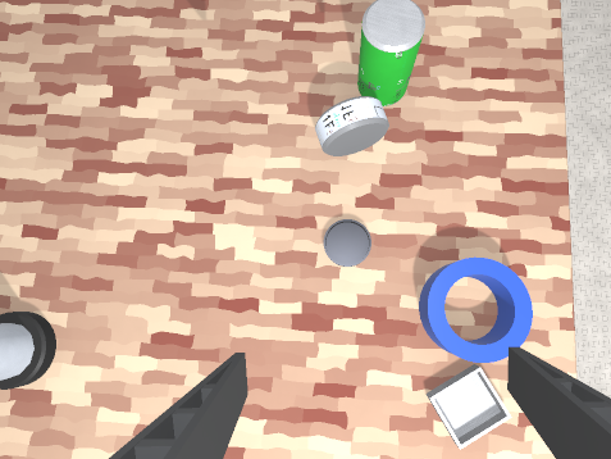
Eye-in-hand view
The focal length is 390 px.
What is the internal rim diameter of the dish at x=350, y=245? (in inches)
2
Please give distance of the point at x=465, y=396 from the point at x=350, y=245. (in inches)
9
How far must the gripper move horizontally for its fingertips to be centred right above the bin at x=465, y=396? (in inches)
6
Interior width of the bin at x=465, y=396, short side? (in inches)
2
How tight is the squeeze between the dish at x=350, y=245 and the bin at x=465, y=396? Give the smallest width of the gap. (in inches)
7
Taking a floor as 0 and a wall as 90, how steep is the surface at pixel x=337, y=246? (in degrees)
0
